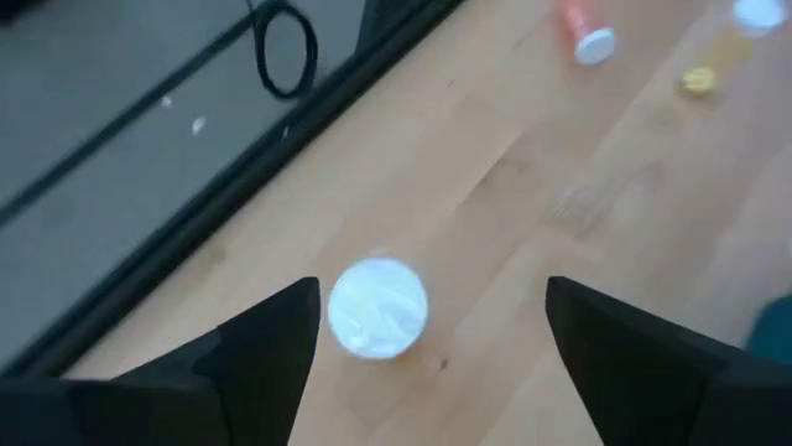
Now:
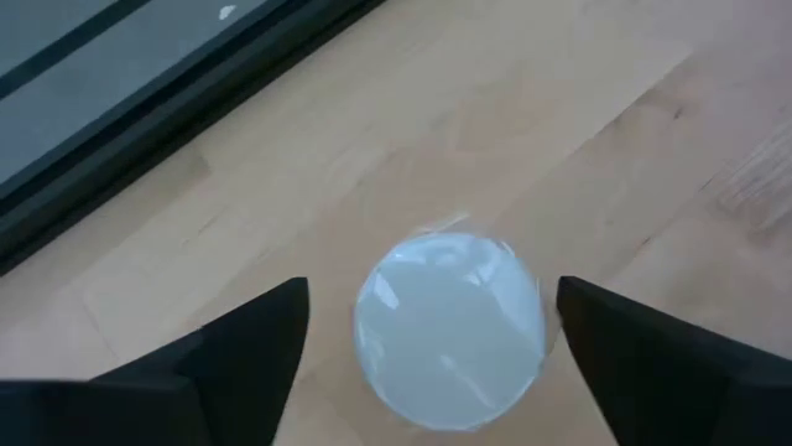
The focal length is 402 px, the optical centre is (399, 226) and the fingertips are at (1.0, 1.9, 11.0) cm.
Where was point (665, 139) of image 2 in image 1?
[517, 187]
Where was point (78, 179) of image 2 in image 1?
[143, 275]
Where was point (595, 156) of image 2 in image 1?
[473, 205]
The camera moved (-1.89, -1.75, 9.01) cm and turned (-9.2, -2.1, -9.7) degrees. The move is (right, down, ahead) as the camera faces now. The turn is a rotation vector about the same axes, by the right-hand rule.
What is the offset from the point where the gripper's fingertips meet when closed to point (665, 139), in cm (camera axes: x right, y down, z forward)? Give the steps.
Match in image 1: (517, 187)
Lens distortion: small
Without the rotation = (517, 187) rotated by (9.2, 2.1, 9.7) degrees = (547, 142)
Parallax in x = 547 - 665 = -118 px
Pixels from centre = 547 - 399 = 148 px
Depth = (focal length · move right - pixels from centre · move ahead) / parallax = (402 · (-1.89) - 148 · 9.01) / (-118) = (-759.78 - 1333.48) / (-118) = -2093.26 / (-118) = 17.7 cm
Right of the camera ≈ 11.9 cm
Down from the camera ≈ -3.9 cm
From the fingertips = (right, down, depth) - fingertips = (11.9, -3.9, 17.7) - (1.0, 1.9, 11.0) = (10.9, -5.8, 6.7) cm
Would the fingertips close on that exact spot? no
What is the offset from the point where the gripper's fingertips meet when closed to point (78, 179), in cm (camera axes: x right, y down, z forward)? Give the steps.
Match in image 1: (143, 275)
Lens distortion: small
Without the rotation = (143, 275) rotated by (9.2, 2.1, 9.7) degrees = (164, 168)
Parallax in x = 164 - 78 = 86 px
Pixels from centre = 164 - 399 = -235 px
Depth = (focal length · move right - pixels from centre · move ahead) / parallax = (402 · (-1.89) - (-235) · 9.01) / 86 = (-759.78 - (-2117.35)) / 86 = 1357.57 / 86 = 15.8 cm
Right of the camera ≈ -12.8 cm
Down from the camera ≈ -1.9 cm
From the fingertips = (right, down, depth) - fingertips = (-12.8, -1.9, 15.8) - (1.0, 1.9, 11.0) = (-13.8, -3.8, 4.8) cm
Would the fingertips close on that exact spot? no
